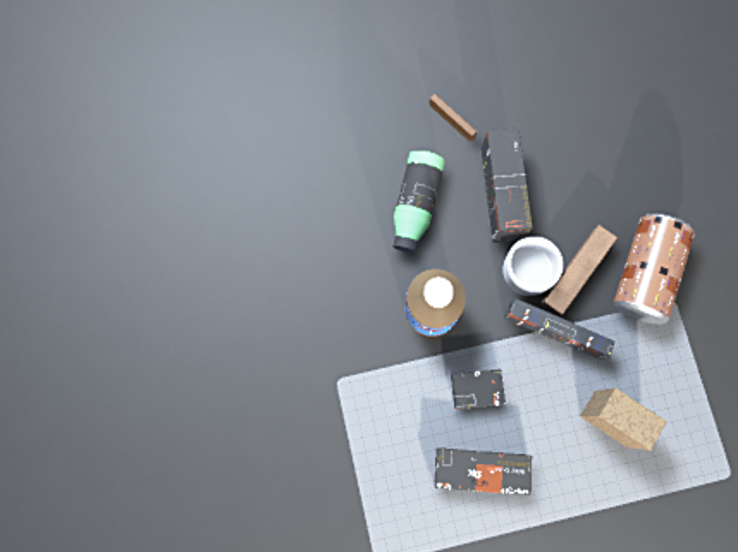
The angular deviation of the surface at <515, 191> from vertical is 90 deg.
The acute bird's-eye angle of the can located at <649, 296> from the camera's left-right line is 69 deg.
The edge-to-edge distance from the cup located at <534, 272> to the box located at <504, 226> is 0.7 centimetres.
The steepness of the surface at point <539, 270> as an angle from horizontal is 0 deg.
